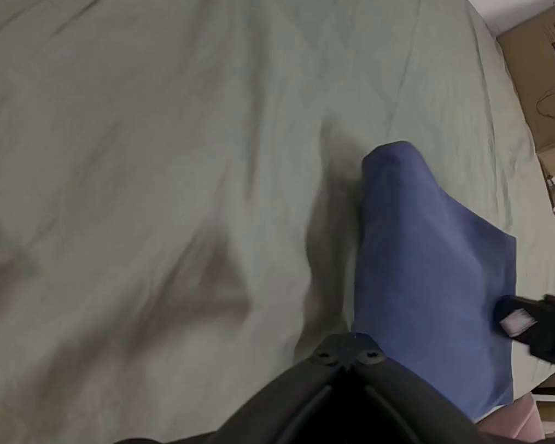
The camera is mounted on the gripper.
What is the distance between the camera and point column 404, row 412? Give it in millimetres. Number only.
61
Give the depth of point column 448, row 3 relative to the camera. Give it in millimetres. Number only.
528
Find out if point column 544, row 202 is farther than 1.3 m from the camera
No
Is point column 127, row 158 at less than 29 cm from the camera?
Yes
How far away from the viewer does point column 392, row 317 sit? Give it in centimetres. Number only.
14.9
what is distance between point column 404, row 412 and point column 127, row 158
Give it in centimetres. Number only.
14.4
